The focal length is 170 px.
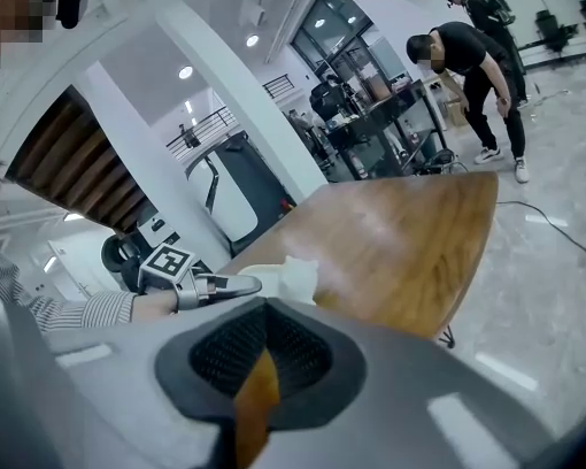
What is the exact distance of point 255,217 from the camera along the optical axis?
145.8cm

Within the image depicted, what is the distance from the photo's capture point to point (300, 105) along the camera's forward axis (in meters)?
5.544

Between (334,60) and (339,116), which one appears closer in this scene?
(339,116)

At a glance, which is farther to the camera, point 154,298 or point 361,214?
point 361,214

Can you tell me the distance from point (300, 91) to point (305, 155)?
6534 mm

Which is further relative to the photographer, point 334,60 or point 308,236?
point 334,60

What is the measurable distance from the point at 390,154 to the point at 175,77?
627.5 cm

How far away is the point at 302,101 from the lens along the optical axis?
5.518 meters

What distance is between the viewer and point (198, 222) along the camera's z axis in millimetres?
1432

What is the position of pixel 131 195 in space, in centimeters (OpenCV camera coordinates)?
(-243.0, -51.5, 191.4)

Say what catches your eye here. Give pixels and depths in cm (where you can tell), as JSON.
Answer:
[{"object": "dish", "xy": [294, 276]}, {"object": "table", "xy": [403, 241], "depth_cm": 26.2}]

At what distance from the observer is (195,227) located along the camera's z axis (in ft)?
4.249

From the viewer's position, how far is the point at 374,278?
0.818 feet

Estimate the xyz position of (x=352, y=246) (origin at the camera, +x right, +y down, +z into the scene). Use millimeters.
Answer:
(113, 24, 331)

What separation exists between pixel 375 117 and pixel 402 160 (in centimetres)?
53.9

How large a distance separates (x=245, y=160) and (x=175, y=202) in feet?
2.268

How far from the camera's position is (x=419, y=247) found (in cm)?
23.5

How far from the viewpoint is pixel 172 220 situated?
3.469ft
